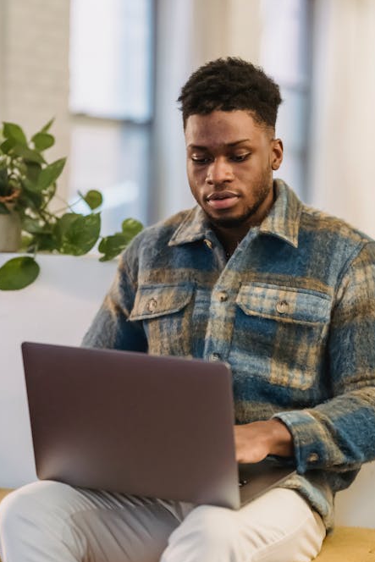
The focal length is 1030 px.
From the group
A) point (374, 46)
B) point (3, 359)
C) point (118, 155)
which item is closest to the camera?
point (3, 359)

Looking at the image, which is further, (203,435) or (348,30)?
(348,30)

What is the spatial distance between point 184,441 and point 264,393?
354mm

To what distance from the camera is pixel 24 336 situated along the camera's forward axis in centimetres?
225

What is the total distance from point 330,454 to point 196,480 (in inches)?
10.1

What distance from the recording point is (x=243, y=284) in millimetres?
1781

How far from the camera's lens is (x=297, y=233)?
70.0 inches

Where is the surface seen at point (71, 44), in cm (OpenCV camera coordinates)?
(-51, -103, 447)

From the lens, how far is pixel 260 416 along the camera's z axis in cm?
172

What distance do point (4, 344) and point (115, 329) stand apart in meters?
0.43

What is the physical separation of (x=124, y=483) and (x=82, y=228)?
883mm

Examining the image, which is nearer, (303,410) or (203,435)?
(203,435)

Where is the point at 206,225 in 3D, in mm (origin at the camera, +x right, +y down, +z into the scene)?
(35, -100, 1847)

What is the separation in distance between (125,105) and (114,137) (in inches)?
6.9

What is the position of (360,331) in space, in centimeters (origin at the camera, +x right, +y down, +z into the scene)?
(28, 8, 165)

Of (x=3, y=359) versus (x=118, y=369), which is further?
(x=3, y=359)

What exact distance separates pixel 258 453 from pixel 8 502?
1.28 feet

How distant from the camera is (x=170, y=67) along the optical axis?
4.97 meters

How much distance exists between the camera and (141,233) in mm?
1976

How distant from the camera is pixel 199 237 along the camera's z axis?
184 centimetres

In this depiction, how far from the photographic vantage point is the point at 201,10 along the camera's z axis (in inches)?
196

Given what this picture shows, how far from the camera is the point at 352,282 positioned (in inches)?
66.9

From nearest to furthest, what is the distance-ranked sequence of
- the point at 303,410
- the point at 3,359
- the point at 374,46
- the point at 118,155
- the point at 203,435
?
1. the point at 203,435
2. the point at 303,410
3. the point at 3,359
4. the point at 118,155
5. the point at 374,46
